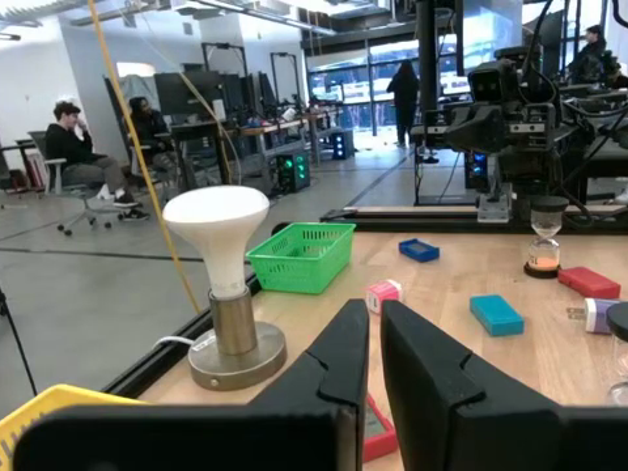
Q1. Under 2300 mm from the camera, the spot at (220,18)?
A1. no

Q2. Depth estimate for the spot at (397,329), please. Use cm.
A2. 9 cm or so.

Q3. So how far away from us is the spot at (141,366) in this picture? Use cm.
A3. 42 cm.

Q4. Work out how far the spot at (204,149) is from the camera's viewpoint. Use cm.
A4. It's 434 cm away.

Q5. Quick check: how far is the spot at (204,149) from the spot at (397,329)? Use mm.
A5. approx 4489 mm

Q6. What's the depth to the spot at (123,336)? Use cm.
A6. Its depth is about 220 cm.

